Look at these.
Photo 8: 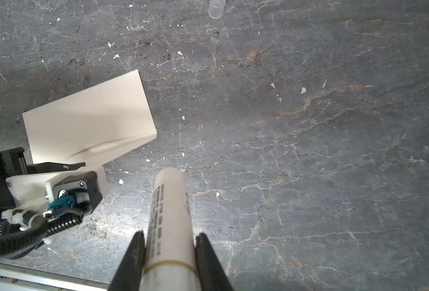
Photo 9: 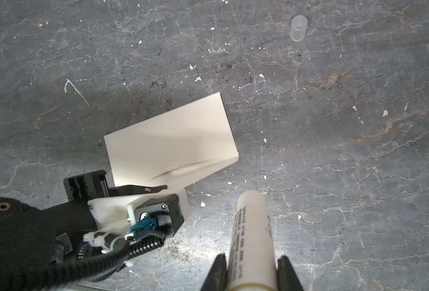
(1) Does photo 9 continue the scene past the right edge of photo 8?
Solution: No.
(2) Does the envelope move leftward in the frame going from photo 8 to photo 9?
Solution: No.
